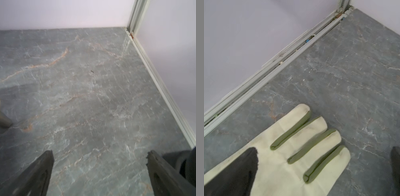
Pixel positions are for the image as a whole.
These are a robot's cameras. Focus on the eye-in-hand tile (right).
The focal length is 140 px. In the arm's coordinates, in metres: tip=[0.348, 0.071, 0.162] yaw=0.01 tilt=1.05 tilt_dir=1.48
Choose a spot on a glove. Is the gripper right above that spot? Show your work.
Glove: at (293, 157)
Spot straight below the gripper: (304, 164)
Gap right in the image ~ -0.019 m
Gap up in the image ~ 0.008 m
Image right, in the arm's axes = (cos(yaw), sin(yaw)) = (cos(0.01), sin(0.01)) = (1.000, 0.010)
Image up, in the arm's axes = (-sin(yaw), cos(yaw)) = (-0.010, 1.000)
Move = gap right * image right + gap up * image up = -0.019 * (1.000, 0.010) + 0.008 * (-0.010, 1.000) = (-0.019, 0.008) m
Target = tip + move = (0.348, 0.071) + (-0.019, 0.008) = (0.329, 0.079) m
Length of the move = sqrt((-0.019)**2 + 0.008**2) = 0.021 m
Lined up (within 0.02 m)? 0.021 >= 0.02, so no
